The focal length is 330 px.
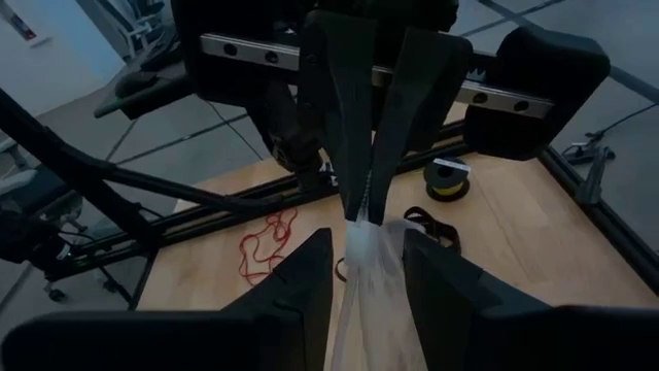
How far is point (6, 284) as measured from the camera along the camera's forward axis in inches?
84.04

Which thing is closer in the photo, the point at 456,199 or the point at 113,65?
the point at 456,199

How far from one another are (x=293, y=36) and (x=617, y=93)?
198.5cm

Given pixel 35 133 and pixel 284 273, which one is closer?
pixel 284 273

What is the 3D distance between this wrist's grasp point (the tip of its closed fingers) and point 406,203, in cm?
45.4

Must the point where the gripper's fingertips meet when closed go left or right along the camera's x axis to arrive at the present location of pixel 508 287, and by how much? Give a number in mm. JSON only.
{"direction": "right", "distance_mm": 25}

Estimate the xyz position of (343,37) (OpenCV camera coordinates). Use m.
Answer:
(0.004, -0.060, 0.133)

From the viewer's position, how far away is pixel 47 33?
3.99 meters

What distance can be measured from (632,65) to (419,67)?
2195 mm

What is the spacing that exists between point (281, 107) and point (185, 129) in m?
2.75

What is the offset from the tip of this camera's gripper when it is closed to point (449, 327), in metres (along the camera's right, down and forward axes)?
(0.014, 0.011, -0.040)

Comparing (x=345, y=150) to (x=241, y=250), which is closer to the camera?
(x=345, y=150)

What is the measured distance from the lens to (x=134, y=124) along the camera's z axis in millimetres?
3511

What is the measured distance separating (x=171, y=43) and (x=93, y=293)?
5.001ft

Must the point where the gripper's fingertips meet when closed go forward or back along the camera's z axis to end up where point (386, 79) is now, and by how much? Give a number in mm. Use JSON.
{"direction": "forward", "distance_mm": 48}

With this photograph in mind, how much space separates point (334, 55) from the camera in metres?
0.13

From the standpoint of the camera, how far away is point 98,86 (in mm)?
4465

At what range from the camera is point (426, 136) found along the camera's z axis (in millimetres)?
164

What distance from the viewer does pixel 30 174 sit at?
1.37 meters

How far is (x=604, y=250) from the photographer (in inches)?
15.45

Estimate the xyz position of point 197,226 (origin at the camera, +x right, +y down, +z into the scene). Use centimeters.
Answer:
(-27.5, 8.0, 67.7)

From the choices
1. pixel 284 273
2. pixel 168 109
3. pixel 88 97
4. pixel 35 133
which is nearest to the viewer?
pixel 284 273

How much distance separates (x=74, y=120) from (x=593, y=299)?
17.315ft

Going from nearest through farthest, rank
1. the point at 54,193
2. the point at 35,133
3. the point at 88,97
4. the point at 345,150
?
1. the point at 345,150
2. the point at 35,133
3. the point at 54,193
4. the point at 88,97

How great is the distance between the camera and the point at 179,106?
342.3 centimetres

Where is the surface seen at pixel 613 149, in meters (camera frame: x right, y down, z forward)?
(1.143, -0.151, 1.346)

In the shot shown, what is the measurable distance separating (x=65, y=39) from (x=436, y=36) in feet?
17.97
